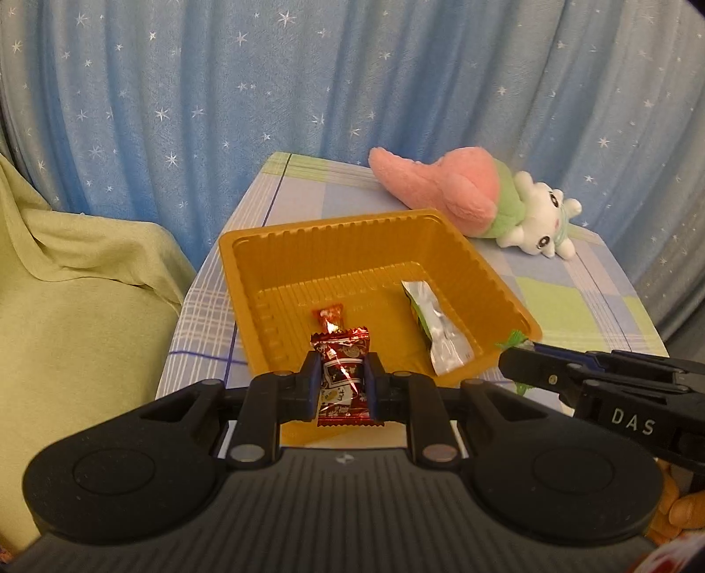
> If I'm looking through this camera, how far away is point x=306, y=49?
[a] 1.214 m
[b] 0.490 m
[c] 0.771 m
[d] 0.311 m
b
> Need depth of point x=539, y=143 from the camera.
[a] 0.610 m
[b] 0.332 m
a
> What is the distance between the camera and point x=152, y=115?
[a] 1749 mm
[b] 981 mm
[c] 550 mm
c
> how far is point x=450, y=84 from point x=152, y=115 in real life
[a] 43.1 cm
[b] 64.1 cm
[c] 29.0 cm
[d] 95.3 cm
b
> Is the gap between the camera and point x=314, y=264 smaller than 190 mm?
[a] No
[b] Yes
a
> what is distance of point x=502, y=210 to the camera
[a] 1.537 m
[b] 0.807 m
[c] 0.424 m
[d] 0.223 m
c
